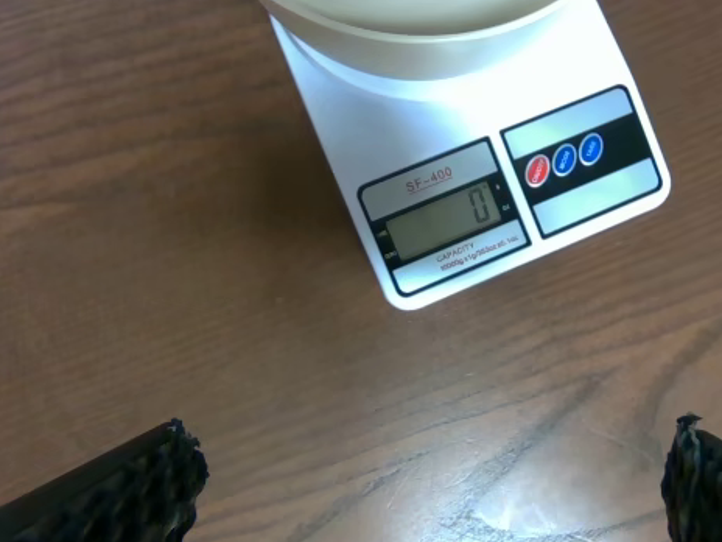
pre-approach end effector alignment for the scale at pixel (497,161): 3 centimetres right, 2 centimetres up
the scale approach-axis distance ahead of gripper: 17 centimetres
